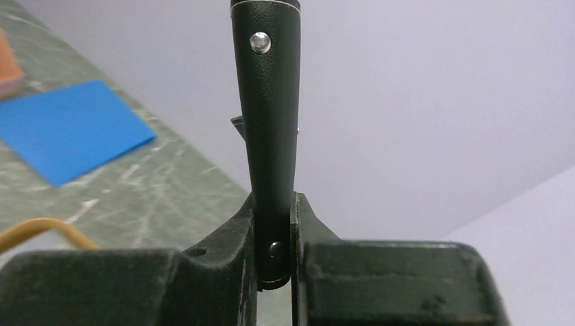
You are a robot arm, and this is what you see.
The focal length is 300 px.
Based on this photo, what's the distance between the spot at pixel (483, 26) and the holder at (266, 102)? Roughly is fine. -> 61 centimetres
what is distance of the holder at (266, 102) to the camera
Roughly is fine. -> 10 centimetres
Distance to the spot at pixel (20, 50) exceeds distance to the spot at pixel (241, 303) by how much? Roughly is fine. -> 48 centimetres
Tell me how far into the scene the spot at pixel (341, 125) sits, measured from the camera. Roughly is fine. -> 66 centimetres
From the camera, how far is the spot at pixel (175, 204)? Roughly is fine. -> 58 centimetres
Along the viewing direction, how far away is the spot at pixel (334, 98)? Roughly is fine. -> 63 centimetres
